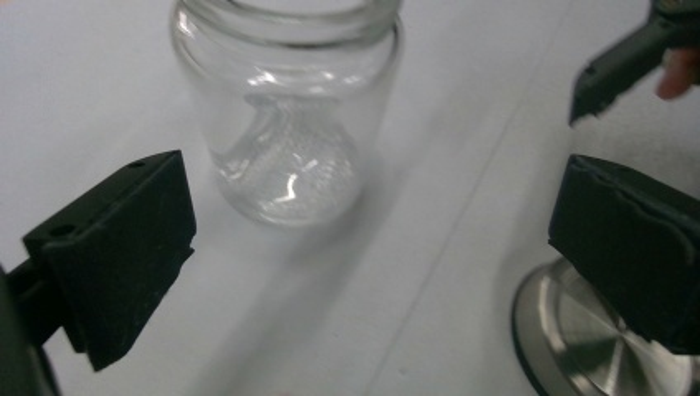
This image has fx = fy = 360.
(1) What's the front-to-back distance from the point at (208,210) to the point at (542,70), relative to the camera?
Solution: 8.7 cm.
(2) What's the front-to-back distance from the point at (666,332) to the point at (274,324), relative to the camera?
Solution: 7.9 cm.
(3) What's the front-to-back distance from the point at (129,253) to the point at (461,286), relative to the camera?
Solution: 9.6 cm.
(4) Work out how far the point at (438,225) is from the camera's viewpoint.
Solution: 17.6 cm.
